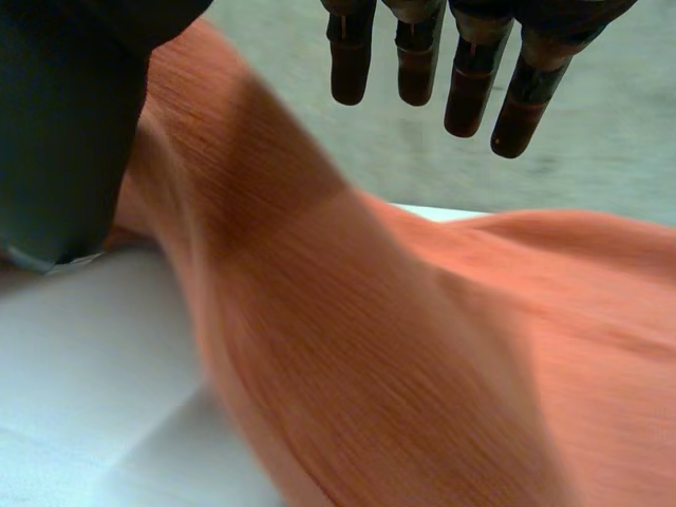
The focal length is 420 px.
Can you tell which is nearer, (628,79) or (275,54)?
(628,79)

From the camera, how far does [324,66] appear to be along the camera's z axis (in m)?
0.615

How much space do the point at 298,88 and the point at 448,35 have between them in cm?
22.8

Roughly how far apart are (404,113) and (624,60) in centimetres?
27.1

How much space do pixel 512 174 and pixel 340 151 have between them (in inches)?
9.91

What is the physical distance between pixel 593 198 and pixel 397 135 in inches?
10.85

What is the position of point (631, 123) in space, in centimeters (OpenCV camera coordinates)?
(36.7, -15.7, 51.0)

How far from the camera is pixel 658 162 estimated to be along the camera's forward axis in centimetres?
51.1

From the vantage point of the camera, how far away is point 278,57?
2.083ft

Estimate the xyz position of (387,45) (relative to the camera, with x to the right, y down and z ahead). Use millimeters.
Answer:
(74, -286, 580)

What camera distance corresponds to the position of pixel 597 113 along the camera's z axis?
0.519 meters

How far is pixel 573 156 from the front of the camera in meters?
0.541

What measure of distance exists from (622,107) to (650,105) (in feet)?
0.092

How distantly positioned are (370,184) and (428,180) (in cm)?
8.8

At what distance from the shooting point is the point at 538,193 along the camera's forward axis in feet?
1.861

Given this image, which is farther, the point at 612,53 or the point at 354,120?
the point at 354,120

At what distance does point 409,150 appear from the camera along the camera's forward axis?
24.00 inches

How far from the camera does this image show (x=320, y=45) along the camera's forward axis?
24.00 inches

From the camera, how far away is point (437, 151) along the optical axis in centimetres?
59.6

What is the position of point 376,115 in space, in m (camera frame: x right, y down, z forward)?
(0.062, -0.197, 0.611)
